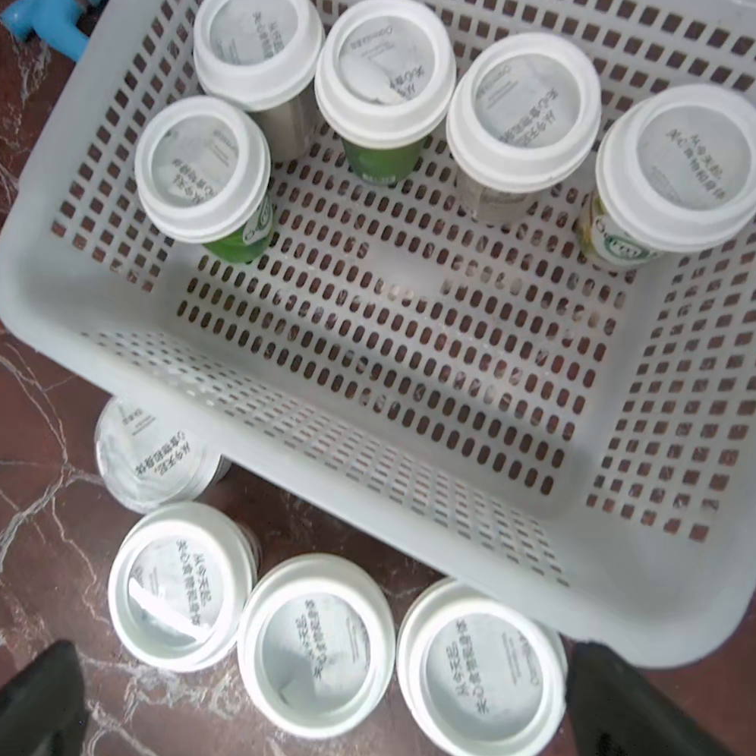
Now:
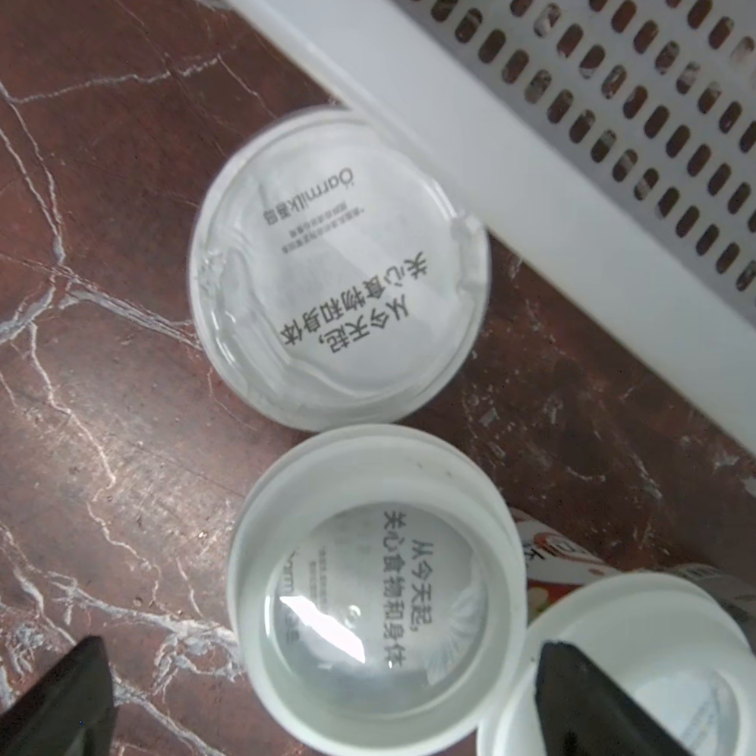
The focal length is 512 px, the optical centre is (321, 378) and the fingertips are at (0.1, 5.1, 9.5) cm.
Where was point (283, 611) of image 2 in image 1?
[134, 604]
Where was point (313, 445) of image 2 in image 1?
[145, 517]
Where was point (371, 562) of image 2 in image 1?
[177, 571]
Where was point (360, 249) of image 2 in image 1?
[160, 431]
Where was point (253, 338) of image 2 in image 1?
[124, 474]
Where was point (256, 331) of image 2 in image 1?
[125, 470]
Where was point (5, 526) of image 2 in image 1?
[40, 617]
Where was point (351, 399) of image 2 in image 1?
[168, 493]
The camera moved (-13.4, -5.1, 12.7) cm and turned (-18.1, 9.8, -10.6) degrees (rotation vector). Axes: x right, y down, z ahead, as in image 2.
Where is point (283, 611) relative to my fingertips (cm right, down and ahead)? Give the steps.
Match in image 1: (134, 604)
Lens distortion: small
Without the rotation = (134, 604) rotated by (18.1, -9.8, 10.6) degrees = (21, 395)
Shift in x = 21 - 283 = -262 px
Pixels from centre = 21 - 321 = -300 px
Depth = (focal length * move right - pixels from centre * move ahead) / shift = (512 * (-13.4) - (-300) * 12.7) / (-262) = (-6860.8 - (-3810)) / (-262) = -3050.8 / (-262) = 11.6 cm
Right of the camera: about -0.9 cm
Down from the camera: about 4.9 cm
Offset = (right, down, depth) - fingertips = (-0.9, 4.9, 11.6) - (0.1, 5.1, 9.5) = (-1.0, -0.2, 2.1) cm
Between the fingers? no
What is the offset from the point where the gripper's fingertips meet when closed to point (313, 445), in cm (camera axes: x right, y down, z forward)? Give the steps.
Match in image 1: (145, 517)
Lens distortion: small
Without the rotation = (145, 517) rotated by (18.1, -9.8, 10.6) degrees = (37, 312)
Shift in x = 37 - 313 = -276 px
Pixels from centre = 37 - 321 = -284 px
Depth = (focal length * move right - pixels from centre * move ahead) / shift = (512 * (-13.4) - (-284) * 12.7) / (-276) = (-6860.8 - (-3606.8)) / (-276) = -3254 / (-276) = 11.8 cm
Right of the camera = (x - centre x) * depth / focal length = (313 - 321) * 11.8 / 512 = -0.2 cm
Down from the camera = (y - centre y) * depth / focal length = (445 - 378) * 11.8 / 512 = 1.5 cm
Offset = (right, down, depth) - fingertips = (-0.2, 1.5, 11.8) - (0.1, 5.1, 9.5) = (-0.3, -3.6, 2.3) cm
Between the fingers? no
